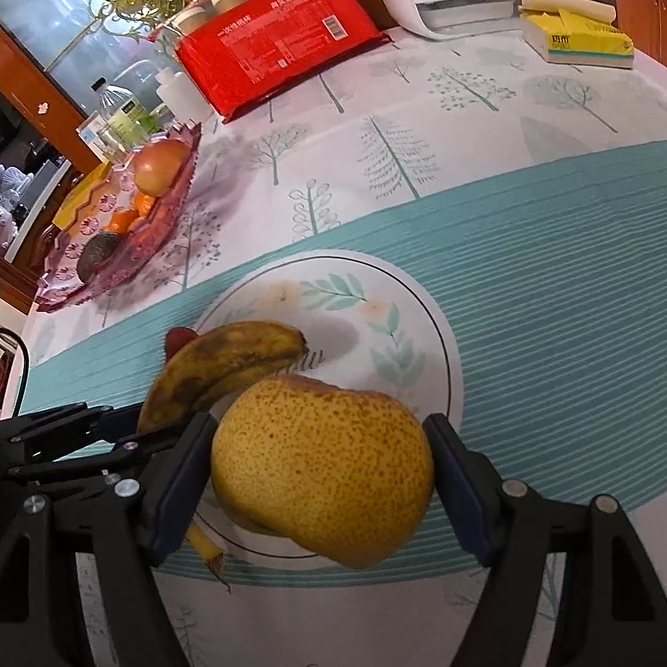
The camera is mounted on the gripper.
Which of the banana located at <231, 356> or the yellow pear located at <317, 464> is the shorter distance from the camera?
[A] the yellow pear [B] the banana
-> [A] the yellow pear
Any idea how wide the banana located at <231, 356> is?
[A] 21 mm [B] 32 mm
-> [B] 32 mm
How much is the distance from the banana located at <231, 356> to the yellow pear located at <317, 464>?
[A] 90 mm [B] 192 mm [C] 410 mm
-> [A] 90 mm
